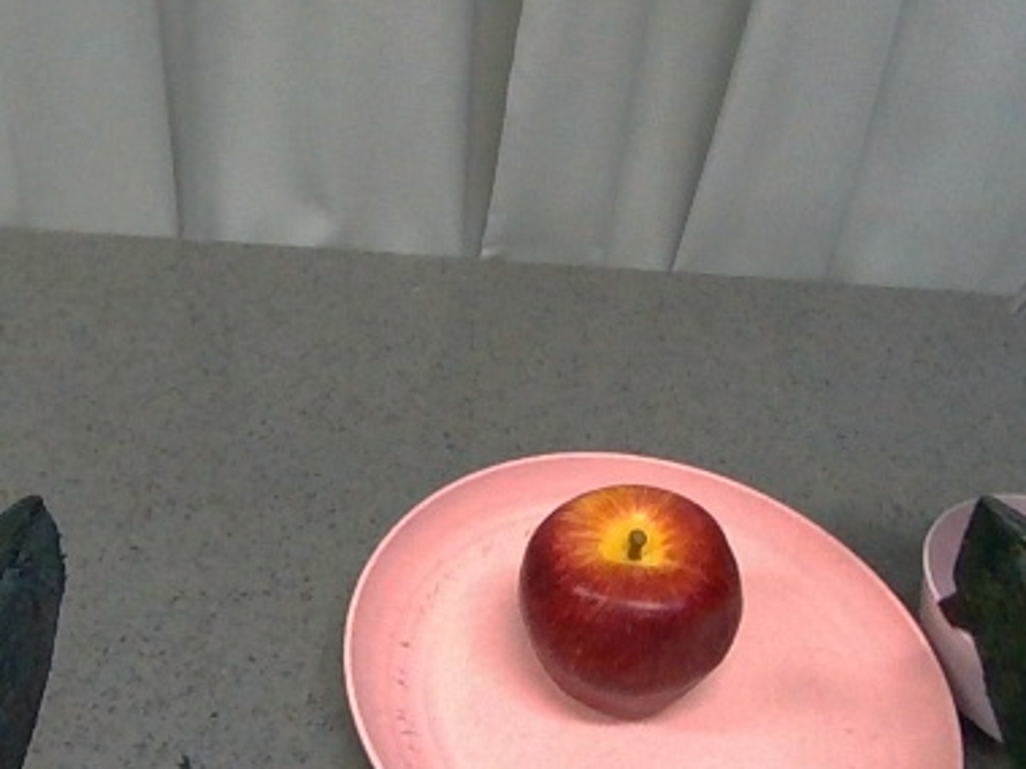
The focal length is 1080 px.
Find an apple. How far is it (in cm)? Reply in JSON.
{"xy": [632, 599], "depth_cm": 37.0}
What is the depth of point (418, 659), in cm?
42.2
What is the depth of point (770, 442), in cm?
56.4
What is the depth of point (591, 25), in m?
0.62
